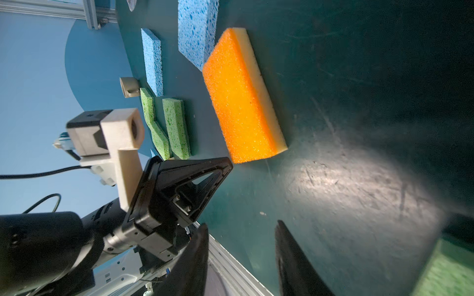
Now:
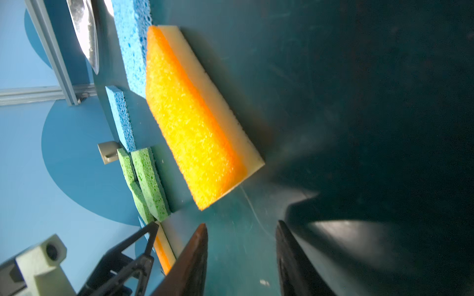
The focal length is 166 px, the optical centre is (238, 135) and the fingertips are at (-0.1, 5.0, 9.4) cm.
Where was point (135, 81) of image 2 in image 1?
[188, 47]
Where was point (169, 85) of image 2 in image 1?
[231, 76]
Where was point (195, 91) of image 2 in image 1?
[253, 90]
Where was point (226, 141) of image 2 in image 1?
[267, 129]
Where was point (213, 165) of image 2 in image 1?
[255, 141]
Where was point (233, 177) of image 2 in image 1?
[266, 152]
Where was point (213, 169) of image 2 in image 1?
[254, 143]
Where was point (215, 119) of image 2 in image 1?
[263, 113]
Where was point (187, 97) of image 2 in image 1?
[245, 92]
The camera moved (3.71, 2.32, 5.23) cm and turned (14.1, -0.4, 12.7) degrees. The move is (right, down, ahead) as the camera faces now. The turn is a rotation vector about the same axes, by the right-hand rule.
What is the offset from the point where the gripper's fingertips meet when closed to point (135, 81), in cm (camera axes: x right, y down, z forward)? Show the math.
Match in image 1: (188, 47)
Lens distortion: small
With the camera's turn undone = (188, 47) rotated by (-14.1, 0.4, -12.7) degrees = (181, 105)
Shift in x = 181 − 135 = 46 px
Pixels from centre = 181 − 238 = -57 px
Depth = (focal length × move right − pixels from centre × move ahead) / shift = (166 × 3.71 − (-57) × 5.23) / 46 = (615.86 − (-298.11)) / 46 = 913.97 / 46 = 19.9 cm
Right of the camera ≈ -12.4 cm
Down from the camera ≈ -6.1 cm
From the fingertips = (right, down, depth) − fingertips = (-12.4, -6.1, 19.9) − (-0.1, 5.0, 9.4) = (-12.3, -11.1, 10.5) cm
Is that point where the fingertips would close? no
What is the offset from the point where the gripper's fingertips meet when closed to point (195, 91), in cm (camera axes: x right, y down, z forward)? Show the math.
Match in image 1: (253, 90)
Lens distortion: small
With the camera's turn undone = (253, 90) rotated by (-14.1, 0.4, -12.7) degrees = (248, 129)
Shift in x = 248 − 195 = 53 px
Pixels from centre = 248 − 238 = 10 px
Depth = (focal length × move right − pixels from centre × move ahead) / shift = (166 × 3.71 − 10 × 5.23) / 53 = (615.86 − 52.3) / 53 = 563.56 / 53 = 10.6 cm
Right of the camera ≈ -2.7 cm
Down from the camera ≈ -2.6 cm
From the fingertips = (right, down, depth) − fingertips = (-2.7, -2.6, 10.6) − (-0.1, 5.0, 9.4) = (-2.6, -7.6, 1.2) cm
Is that point where the fingertips would close? no
